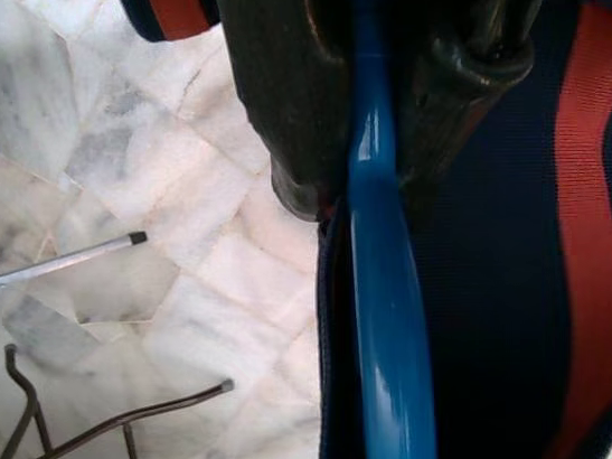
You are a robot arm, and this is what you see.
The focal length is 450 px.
which is nearer, the surface at (310, 112) or the surface at (68, 310)
Answer in a sentence.

In this photo, of the surface at (310, 112) and the surface at (68, 310), the one closer to the camera is the surface at (310, 112).

Estimate how far from the lens the surface at (387, 217) is. Report lengths in millimetres. Roughly is fine. Answer in a sentence.

The distance between the lens and the surface at (387, 217) is 62 mm.

Which sits in front relative to the camera, the surface at (191, 113) or the surface at (246, 372)? Answer in a sentence.

From the camera's viewpoint, the closer of the surface at (191, 113) and the surface at (246, 372) is the surface at (191, 113).

Calculate the distance from the surface at (387, 217) to the surface at (68, 310). Report lengths in millimetres. Roughly is fine. Answer in a sentence.

Taking depth into account, the surface at (387, 217) and the surface at (68, 310) are 1180 mm apart.

How far would I have to move to get from the surface at (191, 113) to the surface at (157, 316) in a straight line in millimetres? Roughly is fine. Answer in a sentence.

The surface at (191, 113) and the surface at (157, 316) sit about 457 mm from each other.

Which is farther out, the surface at (157, 316) or the surface at (388, 298)? Answer in a sentence.

Ranking the surface at (157, 316) and the surface at (388, 298) by depth, the farther comes out as the surface at (157, 316).

Estimate the true distance between the surface at (310, 112) and the surface at (246, 372). Report lengths in millimetres. Roughly is fine. Answer in a sentence.

The Euclidean distance from the surface at (310, 112) to the surface at (246, 372) measures 1002 mm.

